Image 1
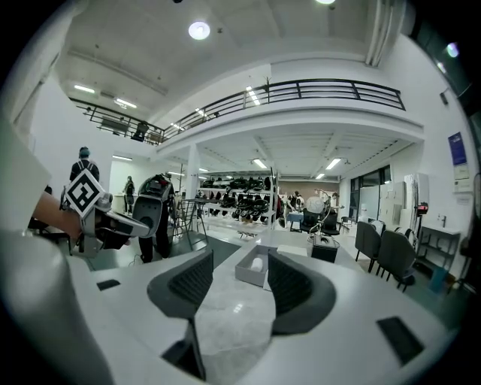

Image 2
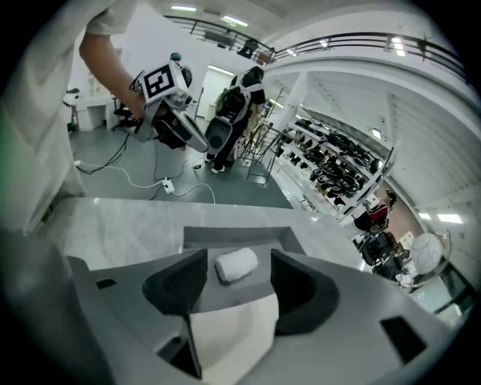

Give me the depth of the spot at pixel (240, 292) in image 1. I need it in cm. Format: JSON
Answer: {"answer_cm": 31}
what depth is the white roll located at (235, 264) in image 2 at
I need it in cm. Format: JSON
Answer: {"answer_cm": 16}
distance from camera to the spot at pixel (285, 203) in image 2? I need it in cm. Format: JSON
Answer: {"answer_cm": 186}
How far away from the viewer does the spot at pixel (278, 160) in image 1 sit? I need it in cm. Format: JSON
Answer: {"answer_cm": 421}
